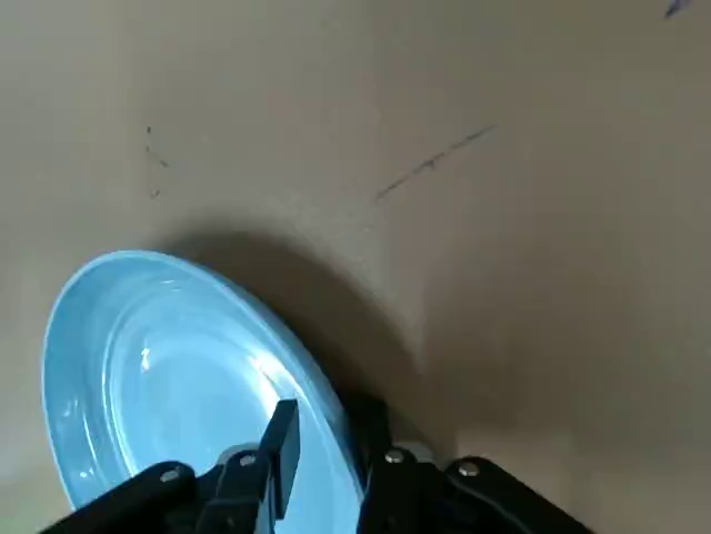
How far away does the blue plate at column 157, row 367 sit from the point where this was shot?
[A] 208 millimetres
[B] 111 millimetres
A
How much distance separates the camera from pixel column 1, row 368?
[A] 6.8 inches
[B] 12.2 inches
B
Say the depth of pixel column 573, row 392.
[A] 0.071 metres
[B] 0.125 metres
B
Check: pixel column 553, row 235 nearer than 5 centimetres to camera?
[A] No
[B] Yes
A
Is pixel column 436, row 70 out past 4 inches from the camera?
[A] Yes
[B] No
A
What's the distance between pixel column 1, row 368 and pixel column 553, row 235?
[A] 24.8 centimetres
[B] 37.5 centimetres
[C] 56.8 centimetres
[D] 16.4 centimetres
B
